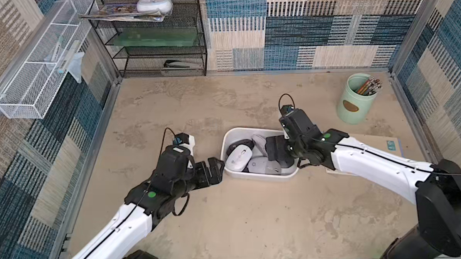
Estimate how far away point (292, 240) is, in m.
0.82
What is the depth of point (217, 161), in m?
0.76
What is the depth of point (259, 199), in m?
0.89
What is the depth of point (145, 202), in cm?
56.7
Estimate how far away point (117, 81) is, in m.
1.23
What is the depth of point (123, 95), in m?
1.17
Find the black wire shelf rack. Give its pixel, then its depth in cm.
(137, 52), 117.1 cm
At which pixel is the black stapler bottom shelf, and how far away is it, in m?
(179, 63), 1.116 m
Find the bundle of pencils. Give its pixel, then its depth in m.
(371, 86), 0.941 m
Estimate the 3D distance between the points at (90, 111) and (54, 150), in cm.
23.1
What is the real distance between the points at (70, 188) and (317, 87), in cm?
95.6
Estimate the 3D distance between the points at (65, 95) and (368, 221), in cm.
100.7
